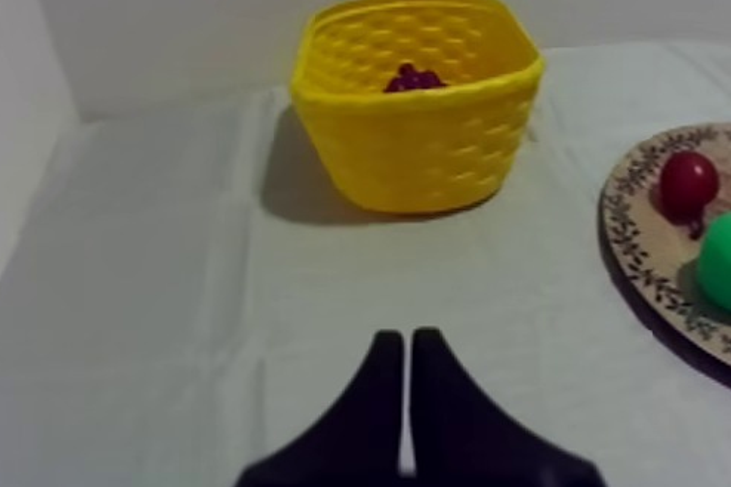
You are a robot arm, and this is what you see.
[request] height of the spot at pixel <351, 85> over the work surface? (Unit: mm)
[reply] Its height is 30 mm.
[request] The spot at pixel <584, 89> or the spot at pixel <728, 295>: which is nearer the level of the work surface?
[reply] The spot at pixel <584, 89> is lower.
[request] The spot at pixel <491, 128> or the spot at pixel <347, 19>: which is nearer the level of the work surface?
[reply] The spot at pixel <491, 128> is lower.
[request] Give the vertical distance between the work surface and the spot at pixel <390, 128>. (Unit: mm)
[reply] Its height is 89 mm.
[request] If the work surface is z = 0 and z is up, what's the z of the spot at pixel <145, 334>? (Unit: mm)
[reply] Its height is 0 mm.
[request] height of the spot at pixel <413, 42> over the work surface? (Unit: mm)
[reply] It's 61 mm up.
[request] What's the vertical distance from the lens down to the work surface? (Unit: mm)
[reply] The camera is at 284 mm.
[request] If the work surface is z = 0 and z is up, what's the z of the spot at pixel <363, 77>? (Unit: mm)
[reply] It's 34 mm up.
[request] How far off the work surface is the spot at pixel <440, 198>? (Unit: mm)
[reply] It's 18 mm up.
